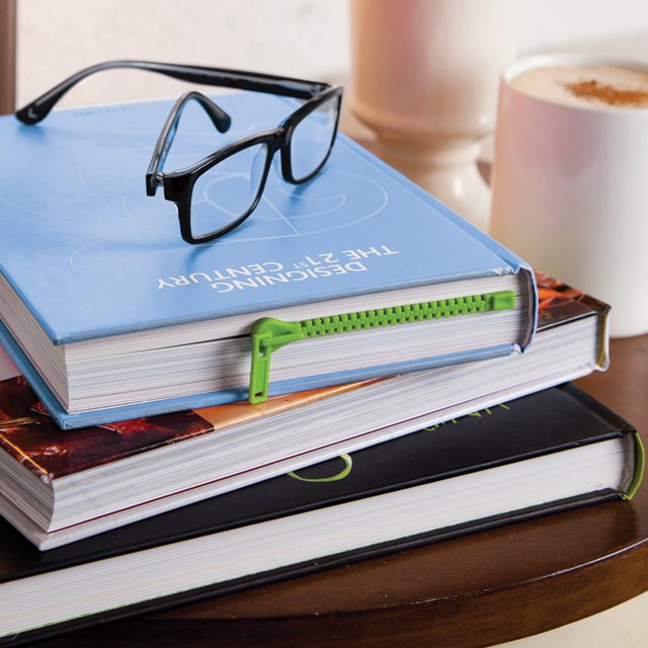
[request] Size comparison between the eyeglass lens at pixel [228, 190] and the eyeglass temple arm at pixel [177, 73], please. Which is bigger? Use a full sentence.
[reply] Of the two objects, the eyeglass lens at pixel [228, 190] and the eyeglass temple arm at pixel [177, 73], the larger is the eyeglass temple arm.
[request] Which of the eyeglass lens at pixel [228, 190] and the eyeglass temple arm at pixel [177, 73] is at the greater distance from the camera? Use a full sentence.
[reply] Of the eyeglass lens at pixel [228, 190] and the eyeglass temple arm at pixel [177, 73], the camera is farther from the eyeglass temple arm.
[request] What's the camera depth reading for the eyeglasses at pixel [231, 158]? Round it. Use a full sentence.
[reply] The estimated depth of the eyeglasses at pixel [231, 158] from the camera is 26 inches.
